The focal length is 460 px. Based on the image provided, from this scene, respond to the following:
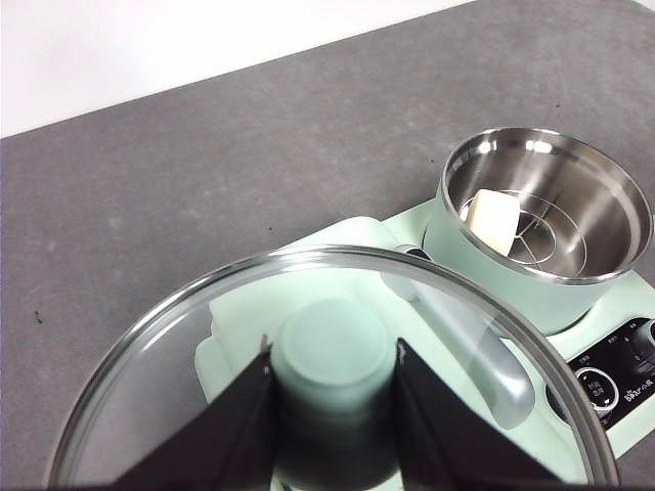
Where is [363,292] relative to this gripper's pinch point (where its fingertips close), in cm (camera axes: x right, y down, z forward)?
(1.1, -1.0, 7.2)

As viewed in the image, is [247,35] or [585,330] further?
[247,35]

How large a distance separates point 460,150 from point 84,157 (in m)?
0.441

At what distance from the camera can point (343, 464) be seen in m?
0.108

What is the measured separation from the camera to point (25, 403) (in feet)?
1.260

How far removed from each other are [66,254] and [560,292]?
45.5cm

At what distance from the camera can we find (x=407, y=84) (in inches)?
26.47

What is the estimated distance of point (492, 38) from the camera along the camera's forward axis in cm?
75.4

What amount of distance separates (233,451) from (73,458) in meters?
0.087

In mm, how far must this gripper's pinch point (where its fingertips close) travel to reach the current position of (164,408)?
75

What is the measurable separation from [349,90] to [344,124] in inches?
2.92

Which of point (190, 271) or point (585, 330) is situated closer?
point (585, 330)

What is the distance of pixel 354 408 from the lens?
10.2cm

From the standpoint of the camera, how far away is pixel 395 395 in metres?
0.099

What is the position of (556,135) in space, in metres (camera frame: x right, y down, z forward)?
(0.187, -0.093, 0.395)

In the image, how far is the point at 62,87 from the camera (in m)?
0.564

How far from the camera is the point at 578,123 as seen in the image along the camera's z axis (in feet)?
2.091

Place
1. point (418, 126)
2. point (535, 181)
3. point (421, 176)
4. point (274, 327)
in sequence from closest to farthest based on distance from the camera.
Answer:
point (274, 327) < point (535, 181) < point (421, 176) < point (418, 126)

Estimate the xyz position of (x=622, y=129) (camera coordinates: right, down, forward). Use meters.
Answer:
(0.389, -0.158, 0.633)

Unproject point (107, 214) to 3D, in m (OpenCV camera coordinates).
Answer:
(-0.247, -0.035, 0.507)

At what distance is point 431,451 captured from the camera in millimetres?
75

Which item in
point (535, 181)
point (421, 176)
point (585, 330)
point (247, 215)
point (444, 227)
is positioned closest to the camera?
point (444, 227)

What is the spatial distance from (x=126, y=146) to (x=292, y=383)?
1.804 ft

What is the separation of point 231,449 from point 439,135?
583 millimetres

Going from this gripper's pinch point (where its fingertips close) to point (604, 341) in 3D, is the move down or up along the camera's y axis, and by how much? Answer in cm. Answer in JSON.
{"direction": "down", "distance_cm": 4.7}

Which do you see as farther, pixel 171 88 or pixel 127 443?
pixel 171 88

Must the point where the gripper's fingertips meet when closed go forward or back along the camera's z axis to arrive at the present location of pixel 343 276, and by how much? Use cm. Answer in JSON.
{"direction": "forward", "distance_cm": 7.0}
